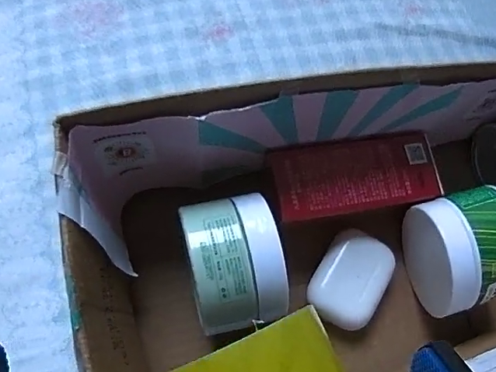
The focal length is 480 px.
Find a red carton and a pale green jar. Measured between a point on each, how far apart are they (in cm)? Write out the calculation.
Red carton: at (354, 187), depth ≈ 25.7 cm
Pale green jar: at (233, 262), depth ≈ 21.3 cm
Offset across the image ≈ 7.7 cm
Depth offset = 25.7 − 21.3 = 4.4 cm
Total distance = √(offset across the image² + depth offset²) = √(7.7² + 4.4²) = 8.9 cm
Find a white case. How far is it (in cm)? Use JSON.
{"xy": [351, 278], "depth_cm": 26.3}
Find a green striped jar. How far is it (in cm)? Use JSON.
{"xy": [466, 247], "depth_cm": 22.2}
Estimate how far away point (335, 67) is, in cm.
32.0
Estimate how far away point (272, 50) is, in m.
0.321
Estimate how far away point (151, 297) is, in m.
0.268
